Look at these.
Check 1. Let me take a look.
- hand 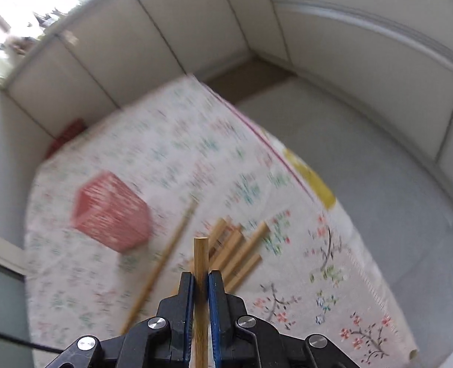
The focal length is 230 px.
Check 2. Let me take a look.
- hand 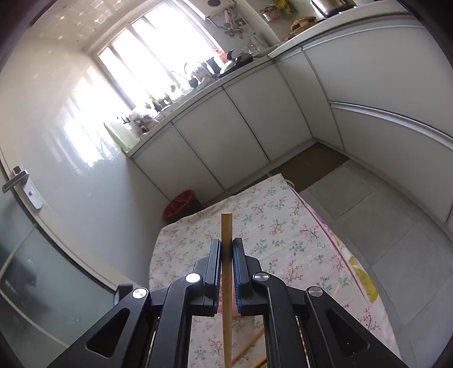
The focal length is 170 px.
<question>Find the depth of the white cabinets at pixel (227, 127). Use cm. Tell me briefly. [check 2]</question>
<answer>About 107.5 cm.</answer>
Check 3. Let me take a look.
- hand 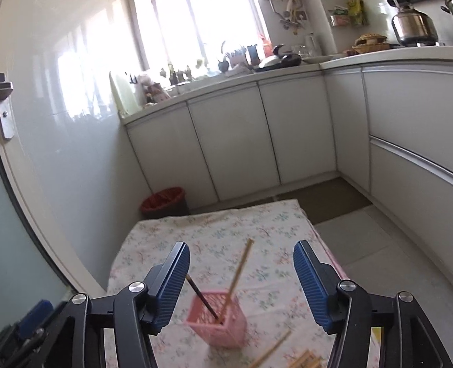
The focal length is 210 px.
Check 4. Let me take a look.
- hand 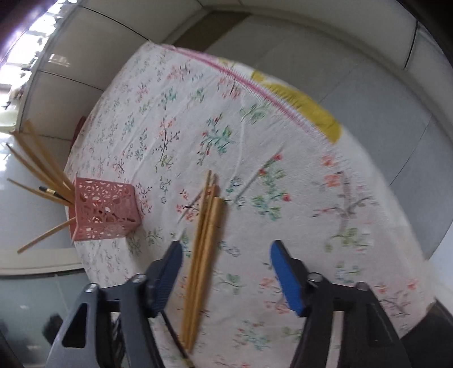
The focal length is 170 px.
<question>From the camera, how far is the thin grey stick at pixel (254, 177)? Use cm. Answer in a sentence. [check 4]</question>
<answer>I'd say 14.9 cm.</answer>
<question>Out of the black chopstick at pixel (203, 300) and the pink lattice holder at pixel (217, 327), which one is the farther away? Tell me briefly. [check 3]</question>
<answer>The black chopstick.</answer>
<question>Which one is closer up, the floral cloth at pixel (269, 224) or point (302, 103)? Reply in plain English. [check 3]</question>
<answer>The floral cloth at pixel (269, 224), by the look of it.</answer>
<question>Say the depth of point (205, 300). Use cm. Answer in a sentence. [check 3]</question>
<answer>Its depth is about 32.9 cm.</answer>
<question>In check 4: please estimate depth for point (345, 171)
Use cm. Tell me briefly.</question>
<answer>Roughly 10.7 cm from the viewpoint.</answer>
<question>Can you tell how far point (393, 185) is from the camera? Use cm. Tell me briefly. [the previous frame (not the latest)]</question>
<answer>69.2 cm or so.</answer>
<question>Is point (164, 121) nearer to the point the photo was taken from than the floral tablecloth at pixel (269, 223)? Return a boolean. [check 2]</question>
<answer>False</answer>
